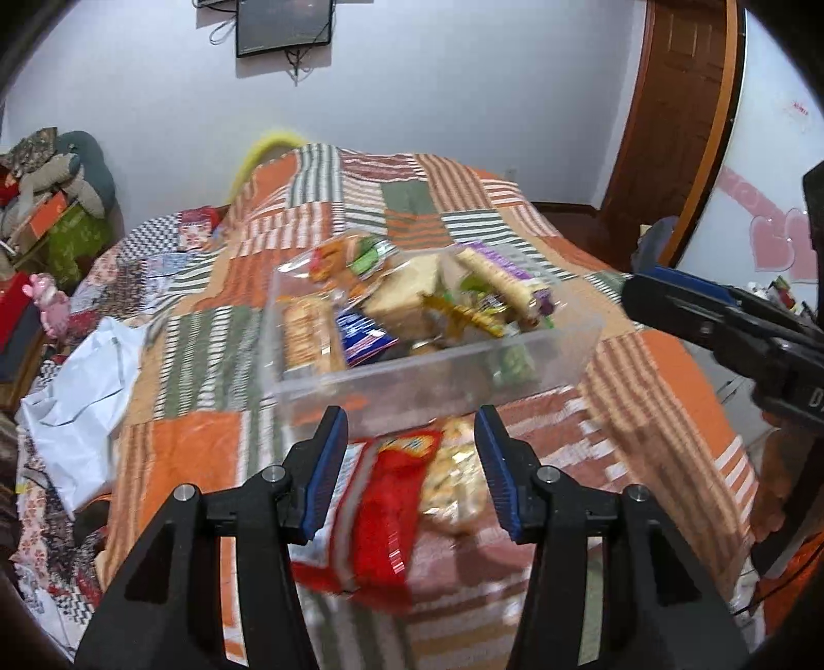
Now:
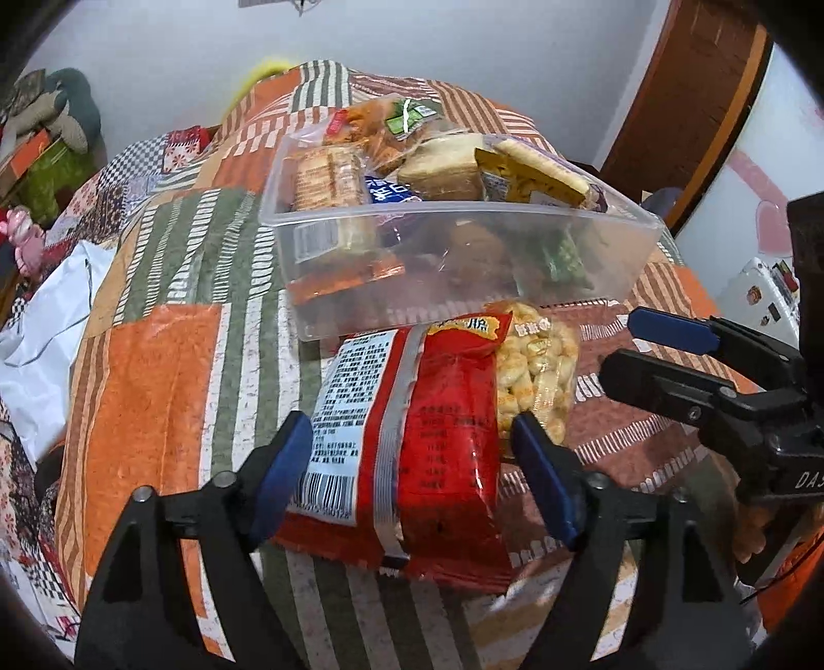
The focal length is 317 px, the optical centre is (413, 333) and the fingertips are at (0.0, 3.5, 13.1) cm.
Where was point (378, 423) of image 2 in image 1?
[343, 508]
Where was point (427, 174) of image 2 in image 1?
[386, 312]
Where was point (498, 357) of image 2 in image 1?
[429, 465]
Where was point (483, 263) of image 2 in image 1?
[435, 385]
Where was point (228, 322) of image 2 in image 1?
[248, 427]
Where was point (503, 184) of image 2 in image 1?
[443, 321]
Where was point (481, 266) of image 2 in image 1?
[433, 387]
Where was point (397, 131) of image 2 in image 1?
[361, 271]
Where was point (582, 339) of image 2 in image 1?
[524, 432]
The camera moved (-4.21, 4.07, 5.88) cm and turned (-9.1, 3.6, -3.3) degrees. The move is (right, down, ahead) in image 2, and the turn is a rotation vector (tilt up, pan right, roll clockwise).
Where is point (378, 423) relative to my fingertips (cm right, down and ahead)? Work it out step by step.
Same point in image 1: (343, 508)
Lens distortion: too large to triangulate
Estimated depth ≈ 10.0 cm
Right of the camera ≈ -1.1 cm
Down from the camera ≈ 3.0 cm
Offset = (right, down, depth) − fingertips = (-1.1, 3.0, 10.0) − (0.0, 3.5, 13.1) = (-1.1, -0.5, -3.1) cm
Is that point where the fingertips would close? maybe
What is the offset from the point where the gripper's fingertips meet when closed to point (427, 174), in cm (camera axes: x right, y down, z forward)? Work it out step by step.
Same point in image 1: (386, 312)
Lens distortion: too large to triangulate
Estimated depth ≈ 17.6 cm
Right of the camera ≈ 0.9 cm
Down from the camera ≈ -9.6 cm
Offset = (right, down, depth) − fingertips = (0.9, -9.6, 17.6) − (0.0, 3.5, 13.1) = (0.9, -13.1, 4.5) cm
Is that point where the fingertips would close? no
